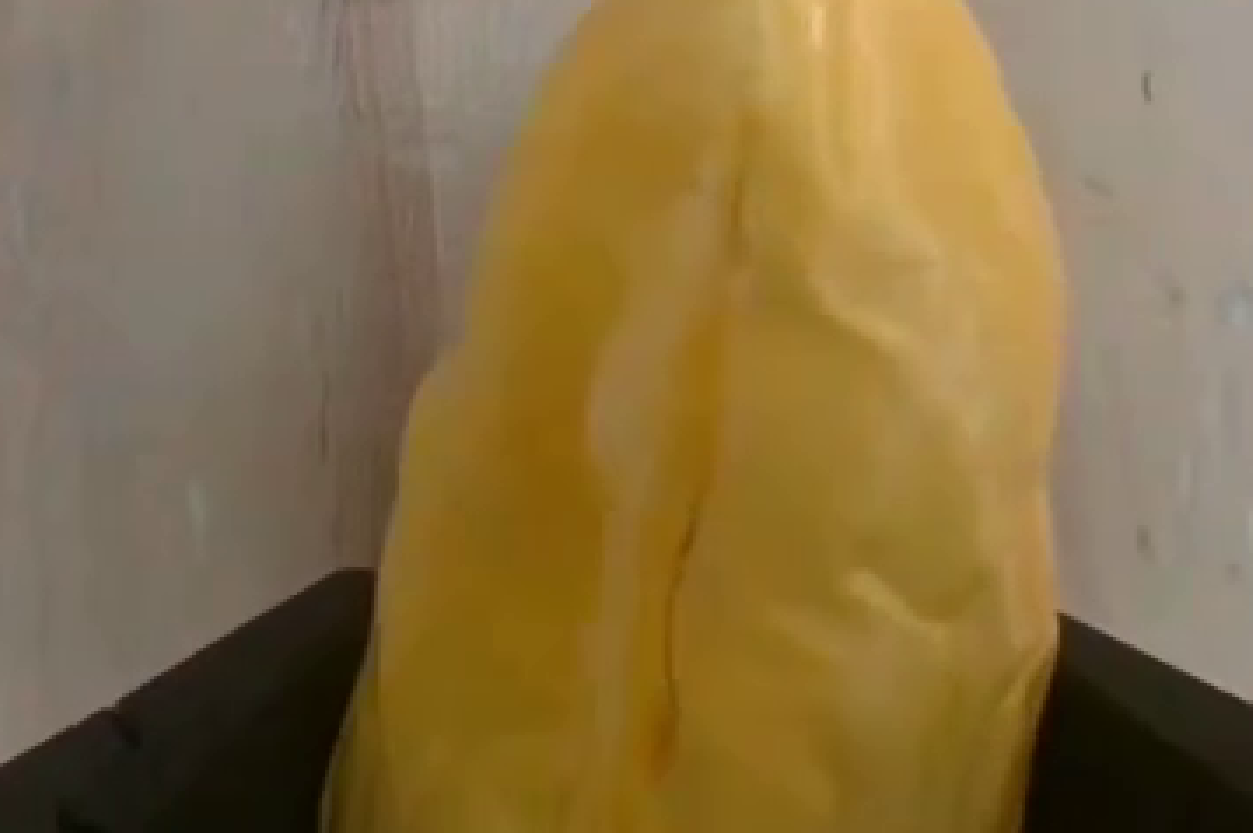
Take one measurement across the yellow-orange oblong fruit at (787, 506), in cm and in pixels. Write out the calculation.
Real size ~ 4.4 cm
Opposite edges: (406, 438), (1050, 554)
Size in pixels = sqrt((1050 - 406)**2 + (554 - 438)**2) = 654 px
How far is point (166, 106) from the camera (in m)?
0.111
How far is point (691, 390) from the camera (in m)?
0.069
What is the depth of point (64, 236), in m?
0.113
